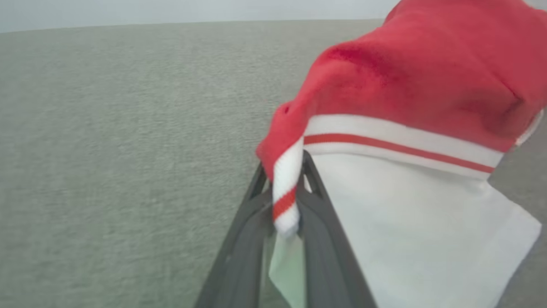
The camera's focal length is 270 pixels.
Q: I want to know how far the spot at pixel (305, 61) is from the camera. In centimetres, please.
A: around 25.2 centimetres
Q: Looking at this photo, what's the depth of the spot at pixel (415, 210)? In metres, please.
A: around 0.145 metres
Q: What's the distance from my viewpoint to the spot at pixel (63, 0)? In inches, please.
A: around 16.7 inches
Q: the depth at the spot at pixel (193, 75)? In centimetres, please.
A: around 22.6 centimetres
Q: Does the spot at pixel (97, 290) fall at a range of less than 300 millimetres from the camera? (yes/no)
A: yes
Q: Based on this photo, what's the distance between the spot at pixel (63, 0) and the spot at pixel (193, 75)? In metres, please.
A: around 0.380 metres
